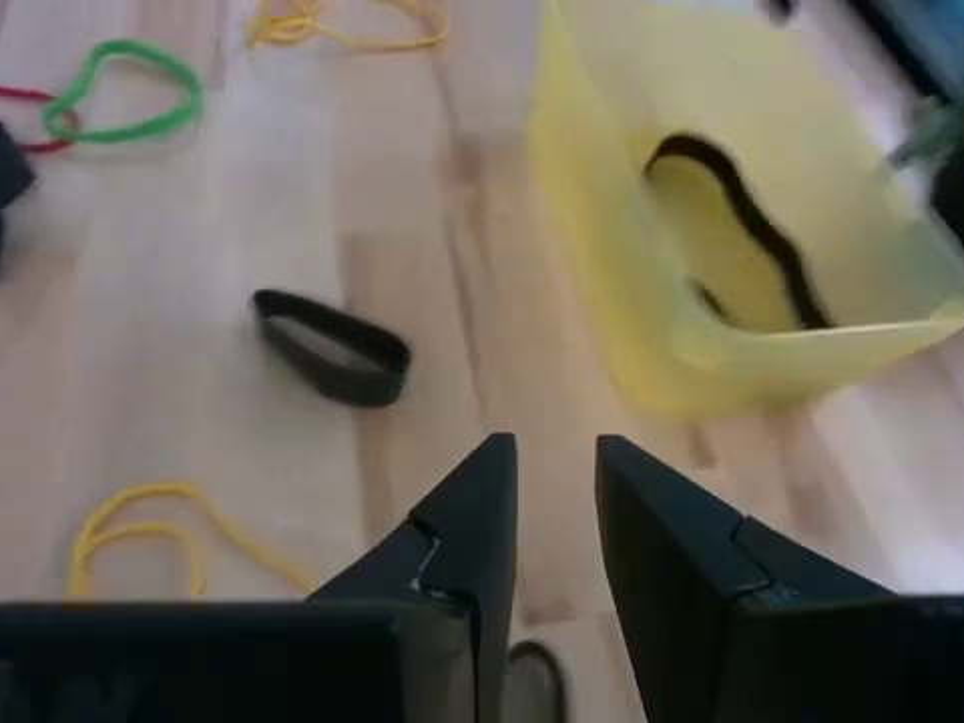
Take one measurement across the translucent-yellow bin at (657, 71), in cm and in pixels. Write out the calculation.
Real size ≈ 13.7 cm
Edges: (565, 241), (860, 130)
Apparent size = sqrt((860 - 565)^2 + (241 - 130)^2) = 315 px
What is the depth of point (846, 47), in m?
0.470
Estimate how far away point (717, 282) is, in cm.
29.5
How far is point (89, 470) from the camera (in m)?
0.187
